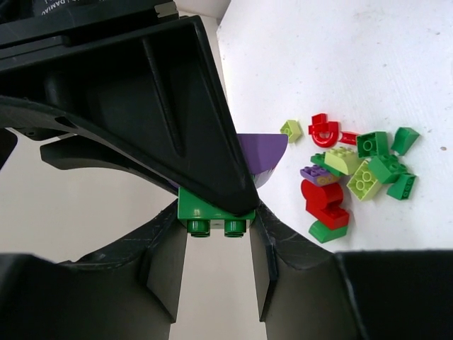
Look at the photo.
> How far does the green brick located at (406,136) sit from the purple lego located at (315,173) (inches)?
4.9
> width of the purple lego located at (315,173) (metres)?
0.027
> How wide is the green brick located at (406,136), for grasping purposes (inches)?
0.8
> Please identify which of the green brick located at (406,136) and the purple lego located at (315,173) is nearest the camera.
green brick
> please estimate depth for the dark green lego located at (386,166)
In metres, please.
0.326
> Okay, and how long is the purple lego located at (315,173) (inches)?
1.7
